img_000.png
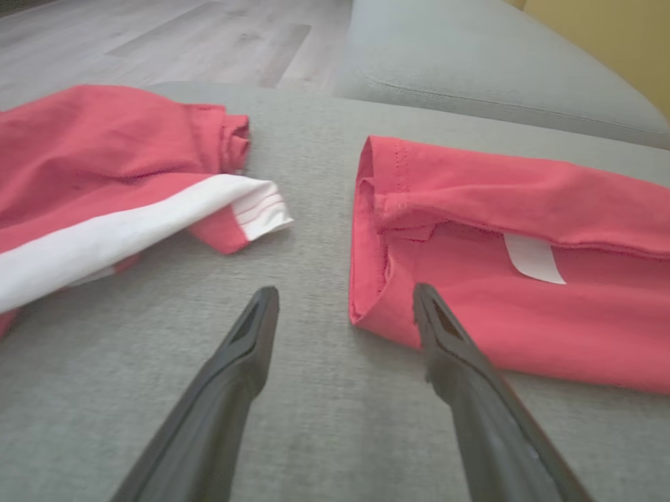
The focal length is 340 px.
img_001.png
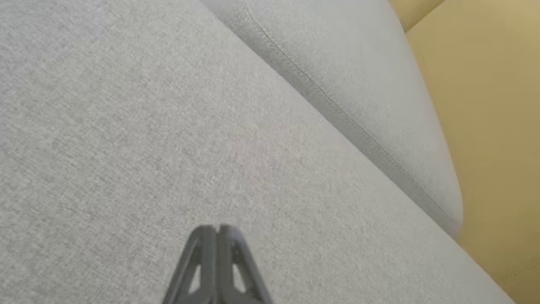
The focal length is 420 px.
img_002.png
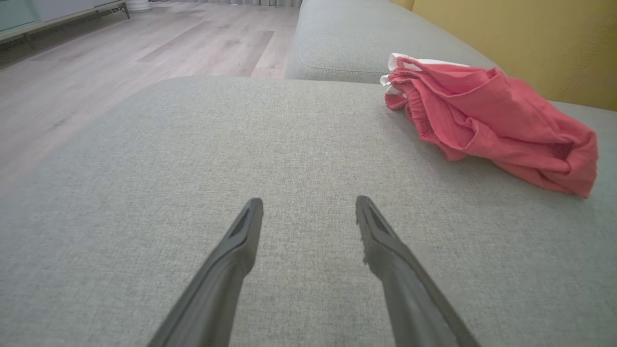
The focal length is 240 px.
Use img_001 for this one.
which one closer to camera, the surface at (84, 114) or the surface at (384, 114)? the surface at (84, 114)
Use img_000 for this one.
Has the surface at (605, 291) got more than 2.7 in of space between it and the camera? yes
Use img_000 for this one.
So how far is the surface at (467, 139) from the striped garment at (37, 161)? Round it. 11 in
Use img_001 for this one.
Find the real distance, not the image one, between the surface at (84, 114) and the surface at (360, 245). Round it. 8 in
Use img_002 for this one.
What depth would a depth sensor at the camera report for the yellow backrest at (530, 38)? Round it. 22 in
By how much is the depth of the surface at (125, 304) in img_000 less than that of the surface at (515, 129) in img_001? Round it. 29 in
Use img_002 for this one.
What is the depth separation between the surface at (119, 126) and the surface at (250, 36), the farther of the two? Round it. 64 in
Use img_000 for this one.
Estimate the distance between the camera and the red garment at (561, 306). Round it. 6 in
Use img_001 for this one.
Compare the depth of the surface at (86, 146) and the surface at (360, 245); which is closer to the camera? the surface at (86, 146)
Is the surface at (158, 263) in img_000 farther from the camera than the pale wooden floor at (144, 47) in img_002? no
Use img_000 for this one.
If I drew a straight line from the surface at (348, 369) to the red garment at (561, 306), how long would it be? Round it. 4 in
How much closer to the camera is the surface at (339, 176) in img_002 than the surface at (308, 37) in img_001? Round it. 17 in
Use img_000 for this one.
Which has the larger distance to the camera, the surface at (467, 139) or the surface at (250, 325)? the surface at (467, 139)
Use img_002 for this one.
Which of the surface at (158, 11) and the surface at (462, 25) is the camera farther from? the surface at (158, 11)
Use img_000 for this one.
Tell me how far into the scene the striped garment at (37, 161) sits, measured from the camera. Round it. 6 in
